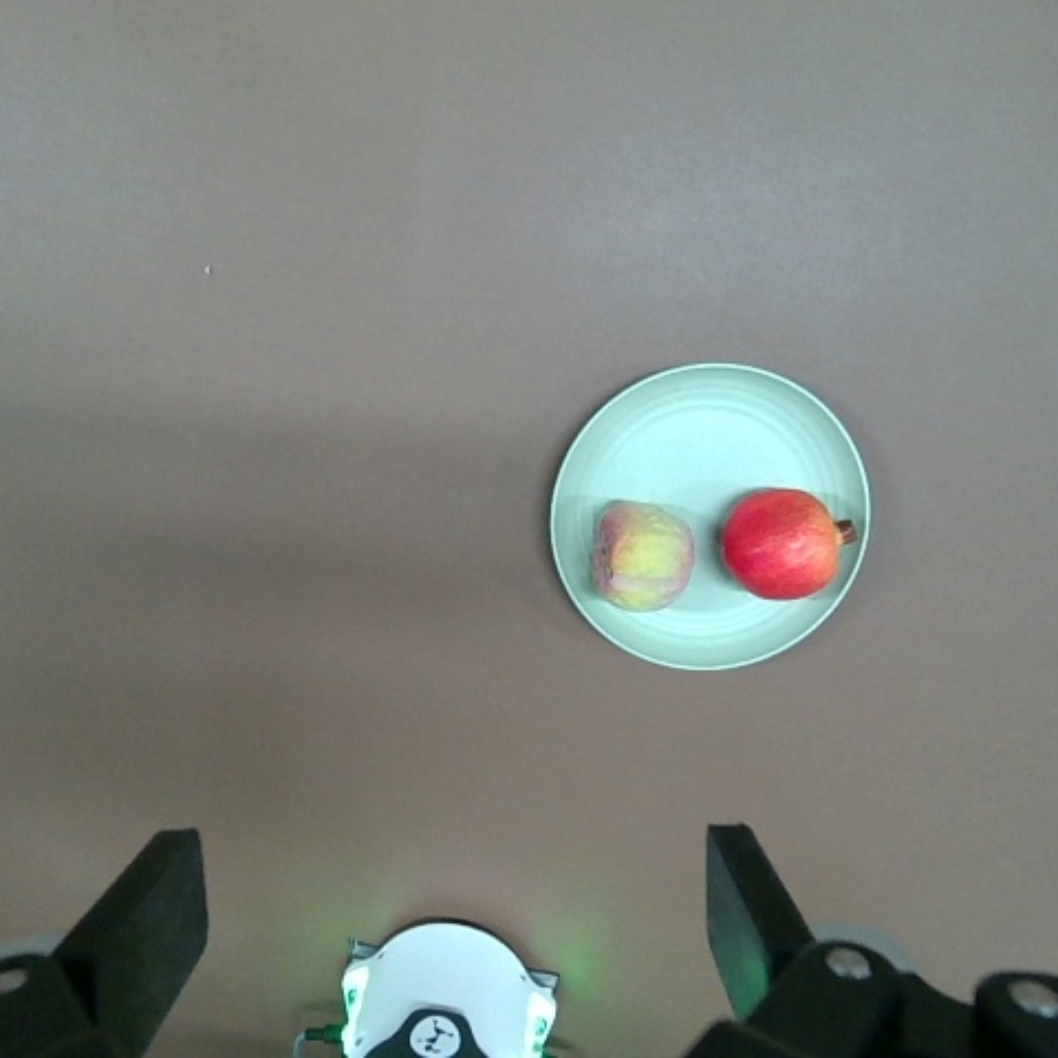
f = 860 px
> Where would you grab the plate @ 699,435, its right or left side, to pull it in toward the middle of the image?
left
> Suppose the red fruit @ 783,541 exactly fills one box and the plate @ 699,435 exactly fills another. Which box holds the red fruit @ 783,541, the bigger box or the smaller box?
the smaller box
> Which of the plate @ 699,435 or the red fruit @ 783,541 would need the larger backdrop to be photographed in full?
the plate
